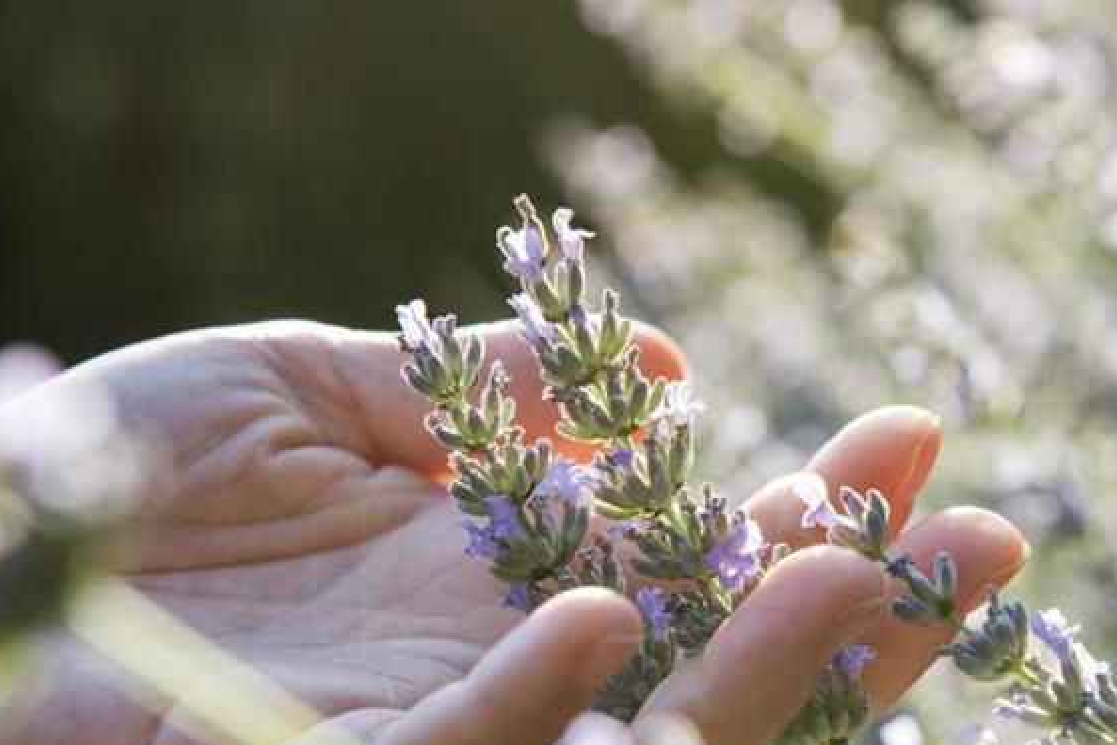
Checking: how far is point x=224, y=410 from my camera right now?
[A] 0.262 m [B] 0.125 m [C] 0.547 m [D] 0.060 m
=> [C] 0.547 m
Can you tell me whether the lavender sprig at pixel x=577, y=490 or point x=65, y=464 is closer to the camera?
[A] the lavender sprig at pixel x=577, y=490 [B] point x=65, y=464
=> [B] point x=65, y=464
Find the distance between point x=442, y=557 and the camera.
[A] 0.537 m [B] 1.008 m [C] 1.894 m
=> [A] 0.537 m
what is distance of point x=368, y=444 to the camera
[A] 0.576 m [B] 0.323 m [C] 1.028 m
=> [A] 0.576 m
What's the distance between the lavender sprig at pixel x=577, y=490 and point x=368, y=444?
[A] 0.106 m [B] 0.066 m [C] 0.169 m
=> [C] 0.169 m
